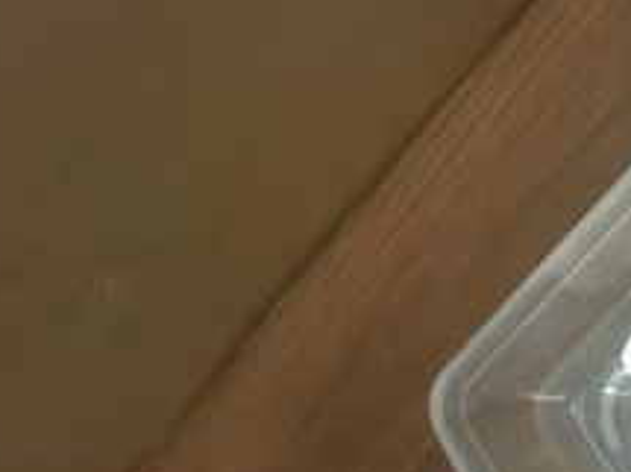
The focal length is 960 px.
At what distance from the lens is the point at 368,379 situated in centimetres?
57.8

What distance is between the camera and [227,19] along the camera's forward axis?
0.47 metres

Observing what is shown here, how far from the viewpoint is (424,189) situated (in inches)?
22.41

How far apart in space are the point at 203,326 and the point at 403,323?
14.6 cm

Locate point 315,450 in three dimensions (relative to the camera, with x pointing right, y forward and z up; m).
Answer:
(0.001, 0.599, -0.135)

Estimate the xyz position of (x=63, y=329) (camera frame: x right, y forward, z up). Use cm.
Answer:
(-14.4, 57.8, -5.6)

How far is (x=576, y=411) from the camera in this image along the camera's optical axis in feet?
1.52

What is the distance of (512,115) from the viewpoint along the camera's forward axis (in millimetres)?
532

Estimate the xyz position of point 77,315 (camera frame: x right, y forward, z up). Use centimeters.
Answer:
(-13.5, 57.6, -4.7)

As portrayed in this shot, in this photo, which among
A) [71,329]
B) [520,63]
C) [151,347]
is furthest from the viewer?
[151,347]

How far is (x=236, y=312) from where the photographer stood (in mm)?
642

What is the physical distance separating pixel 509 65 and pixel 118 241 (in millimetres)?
239

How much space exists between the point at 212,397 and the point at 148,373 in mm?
52

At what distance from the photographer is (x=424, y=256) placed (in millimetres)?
561

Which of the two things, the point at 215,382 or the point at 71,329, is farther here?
the point at 215,382

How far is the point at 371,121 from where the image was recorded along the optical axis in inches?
22.09

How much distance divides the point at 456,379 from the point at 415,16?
0.693 feet

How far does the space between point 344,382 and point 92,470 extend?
0.747 feet

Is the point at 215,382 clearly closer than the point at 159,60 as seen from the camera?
No

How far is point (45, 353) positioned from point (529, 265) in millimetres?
290

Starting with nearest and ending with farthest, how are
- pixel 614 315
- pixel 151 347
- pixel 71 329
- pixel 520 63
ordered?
pixel 614 315, pixel 520 63, pixel 71 329, pixel 151 347

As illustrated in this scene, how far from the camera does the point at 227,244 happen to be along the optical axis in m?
0.59
